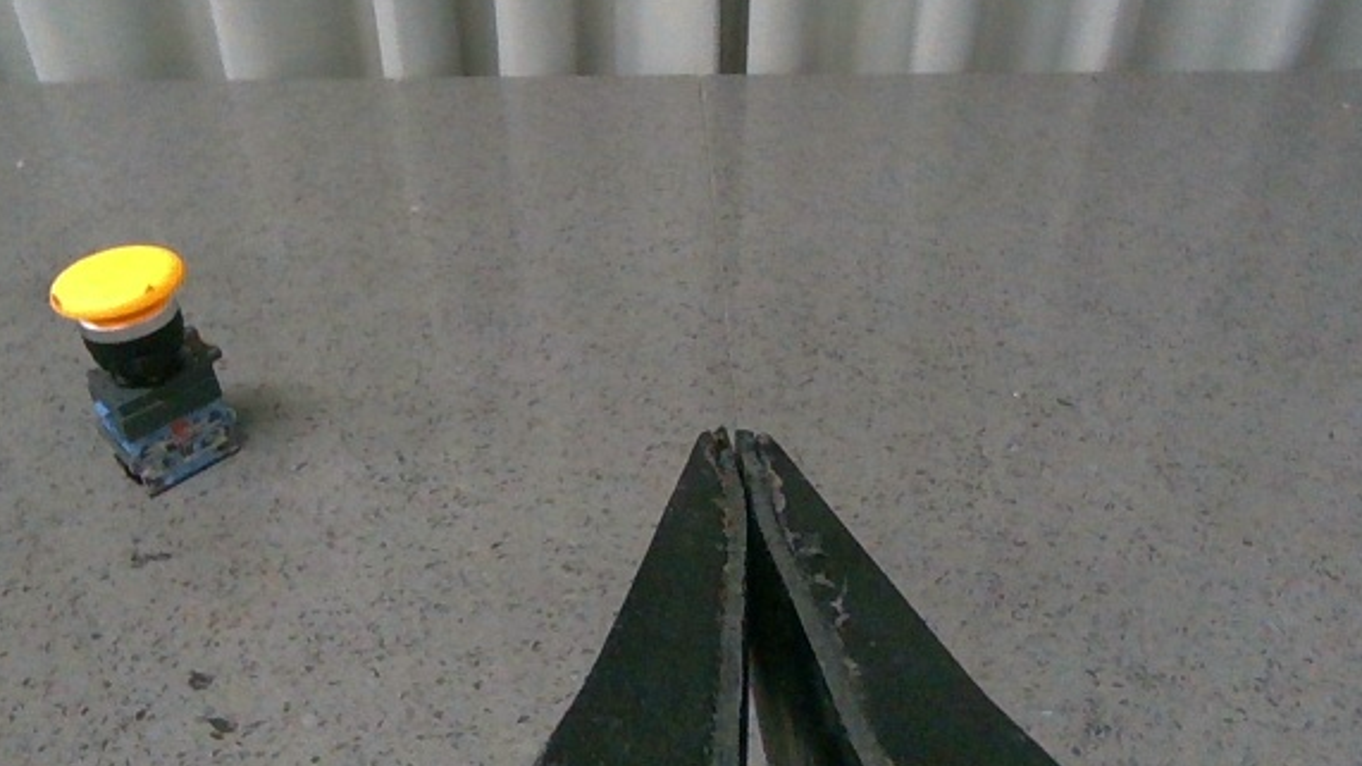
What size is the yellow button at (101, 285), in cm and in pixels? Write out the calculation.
Actual size ≈ 3.8 cm
Edge pixels: (52, 291), (182, 277)
Size in pixels = √((182 - 52)² + (291 - 277)²) = 131 px
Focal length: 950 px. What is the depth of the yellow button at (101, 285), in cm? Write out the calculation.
Distance = focal length · actual size / size in pixels = 950 · 3.8 / 131 = 27.6 cm
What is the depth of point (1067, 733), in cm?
24.0
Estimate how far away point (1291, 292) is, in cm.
41.5
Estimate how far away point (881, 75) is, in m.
0.65
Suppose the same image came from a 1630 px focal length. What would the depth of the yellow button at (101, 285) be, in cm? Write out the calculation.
Distance = focal length · actual size / size in pixels = 1630 · 3.8 / 131 = 47.3 cm
